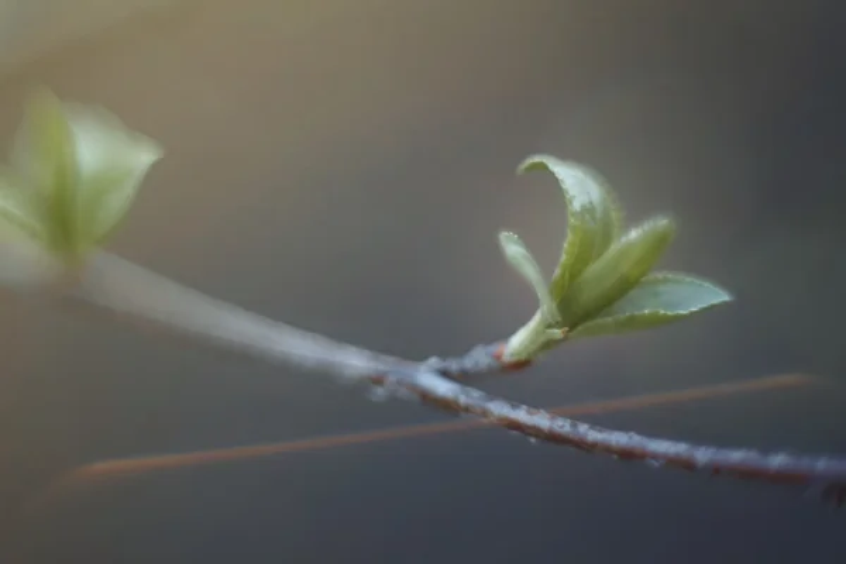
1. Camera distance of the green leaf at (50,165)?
About 0.131 metres
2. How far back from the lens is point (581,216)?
About 0.127 metres
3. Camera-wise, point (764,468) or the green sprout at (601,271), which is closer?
Point (764,468)
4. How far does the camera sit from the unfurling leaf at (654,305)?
About 0.133 metres
